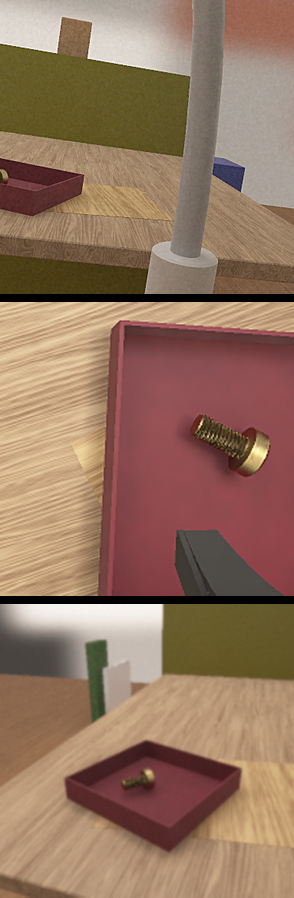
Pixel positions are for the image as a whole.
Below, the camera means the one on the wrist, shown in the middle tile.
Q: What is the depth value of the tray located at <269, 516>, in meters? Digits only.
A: 0.477
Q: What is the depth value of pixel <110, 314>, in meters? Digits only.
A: 0.442
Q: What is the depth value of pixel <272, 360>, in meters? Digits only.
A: 0.472
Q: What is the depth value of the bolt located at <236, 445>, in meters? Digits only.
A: 0.438
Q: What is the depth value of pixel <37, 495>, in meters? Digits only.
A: 0.436
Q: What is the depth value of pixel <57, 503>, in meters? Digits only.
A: 0.440
